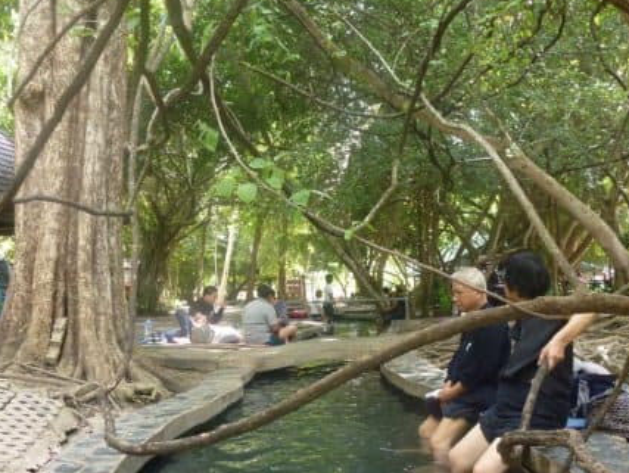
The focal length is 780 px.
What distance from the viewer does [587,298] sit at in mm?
2633

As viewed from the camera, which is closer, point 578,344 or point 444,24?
point 444,24

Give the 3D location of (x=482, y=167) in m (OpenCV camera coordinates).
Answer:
(3.29, -1.35, 15.45)

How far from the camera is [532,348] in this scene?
5.06 meters

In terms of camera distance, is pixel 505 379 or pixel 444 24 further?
pixel 505 379

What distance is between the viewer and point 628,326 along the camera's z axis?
1013 cm

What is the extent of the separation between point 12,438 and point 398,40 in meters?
7.35

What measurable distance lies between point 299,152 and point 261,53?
1913mm

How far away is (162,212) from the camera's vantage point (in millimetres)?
25411

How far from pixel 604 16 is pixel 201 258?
951 inches

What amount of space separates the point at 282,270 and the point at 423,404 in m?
27.6

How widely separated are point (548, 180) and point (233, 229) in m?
21.8

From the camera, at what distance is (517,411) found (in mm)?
5077

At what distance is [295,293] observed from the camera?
148ft

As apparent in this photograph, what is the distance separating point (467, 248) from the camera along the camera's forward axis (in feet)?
62.2

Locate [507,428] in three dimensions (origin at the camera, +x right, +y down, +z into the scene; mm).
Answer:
(1287, 1276, 5140)

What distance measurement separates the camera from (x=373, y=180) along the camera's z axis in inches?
616

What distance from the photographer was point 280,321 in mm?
14500

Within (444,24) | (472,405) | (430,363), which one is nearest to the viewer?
(444,24)

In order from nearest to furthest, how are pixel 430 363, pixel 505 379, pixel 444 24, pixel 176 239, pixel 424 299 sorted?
pixel 444 24 < pixel 505 379 < pixel 430 363 < pixel 424 299 < pixel 176 239

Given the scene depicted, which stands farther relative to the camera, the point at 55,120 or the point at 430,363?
the point at 430,363

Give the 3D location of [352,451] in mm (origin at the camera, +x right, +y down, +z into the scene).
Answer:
(334, 1874, 6727)

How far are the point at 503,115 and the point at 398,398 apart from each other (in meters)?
6.10
